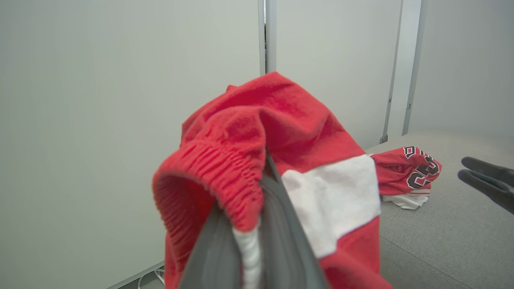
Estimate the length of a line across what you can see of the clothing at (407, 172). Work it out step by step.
Physical size ~ 14.1 cm
Edge pixels: (402, 147), (416, 208)
Size in the image = sqrt((416 - 402)**2 + (208 - 147)**2) = 63 px
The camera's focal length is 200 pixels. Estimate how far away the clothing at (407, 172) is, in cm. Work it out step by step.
Distance = focal length * physical size / size in the image = 200 * 14.1 / 63 = 44.8 cm
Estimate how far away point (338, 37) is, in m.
0.925
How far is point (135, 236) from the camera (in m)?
0.592
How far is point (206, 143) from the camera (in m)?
0.076
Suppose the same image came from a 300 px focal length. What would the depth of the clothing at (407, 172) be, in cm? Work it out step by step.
Distance = focal length * physical size / size in the image = 300 * 14.1 / 63 = 67.1 cm
